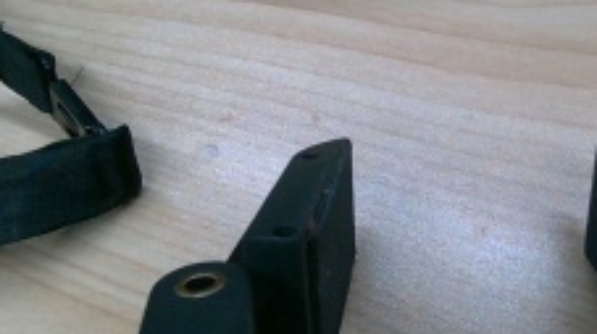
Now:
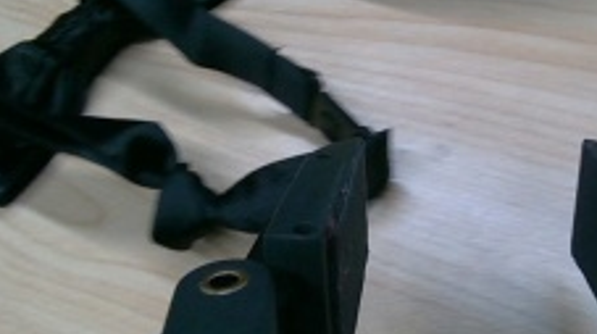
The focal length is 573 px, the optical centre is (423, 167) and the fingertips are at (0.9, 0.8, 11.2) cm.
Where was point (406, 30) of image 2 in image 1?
[192, 6]
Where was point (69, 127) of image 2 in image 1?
out of view
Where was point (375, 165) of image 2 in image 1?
[123, 167]
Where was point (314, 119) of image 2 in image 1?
[54, 111]
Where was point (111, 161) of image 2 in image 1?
out of view
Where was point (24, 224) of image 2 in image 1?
out of view
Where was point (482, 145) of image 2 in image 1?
[259, 144]
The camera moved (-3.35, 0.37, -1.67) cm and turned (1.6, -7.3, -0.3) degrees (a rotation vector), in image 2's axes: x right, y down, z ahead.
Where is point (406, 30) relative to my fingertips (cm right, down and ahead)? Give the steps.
Same point in image 1: (192, 6)
Lens distortion: small
With the camera's turn undone = (192, 6) rotated by (-1.6, 7.3, 0.3) degrees = (275, 28)
Disparity in x = 275 - 406 = -131 px
Pixels from centre = 275 - 423 = -148 px
Depth = (focal length · move right - pixels from centre · move ahead) / disparity = (573 · (-3.35) - (-148) · (-1.67)) / (-131) = (-1919.55 - 247.16) / (-131) = -2166.71 / (-131) = 16.5 cm
Right of the camera = (x - centre x) · depth / focal length = (406 - 423) · 16.5 / 573 = -0.5 cm
Down from the camera = (y - centre y) · depth / focal length = (30 - 167) · 16.5 / 573 = -3.9 cm
Offset = (right, down, depth) - fingertips = (-0.5, -3.9, 16.5) - (0.9, 0.8, 11.2) = (-1.4, -4.7, 5.3) cm
Is that point where the fingertips would close? no
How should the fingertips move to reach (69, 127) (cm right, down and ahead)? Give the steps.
Same point in image 1: out of view, so can't triangulate
Estimated depth ≈ 13.0 cm
Right of the camera = (x - centre x) · depth / focal length = (69 - 423) · 13.0 / 573 = -8.0 cm
Down from the camera = (y - centre y) · depth / focal length = (127 - 167) · 13.0 / 573 = -0.9 cm
Offset = (right, down, depth) - fingertips = (-8.0, -0.9, 13.0) - (0.9, 0.8, 11.2) = (-8.9, -1.7, 1.8) cm
Is that point where the fingertips would close? no
